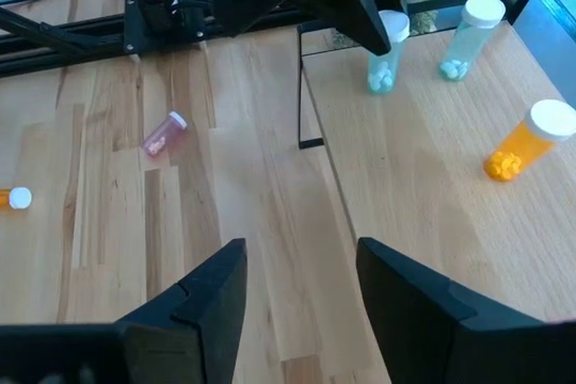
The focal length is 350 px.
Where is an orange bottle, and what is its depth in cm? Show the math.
Pixel: (550, 123)
Endpoints: (518, 124), (541, 155)
Apparent span = √((541 − 518)² + (155 − 124)²) = 39 px
True span ≈ 2.4 cm
Distance = focal length × true span ÷ apparent span = 350 × 2.4 ÷ 39 = 21.5 cm
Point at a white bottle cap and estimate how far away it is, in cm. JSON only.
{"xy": [484, 19], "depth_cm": 23.8}
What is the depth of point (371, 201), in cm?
24.9
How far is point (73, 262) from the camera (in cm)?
39.7
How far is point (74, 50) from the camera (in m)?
0.515
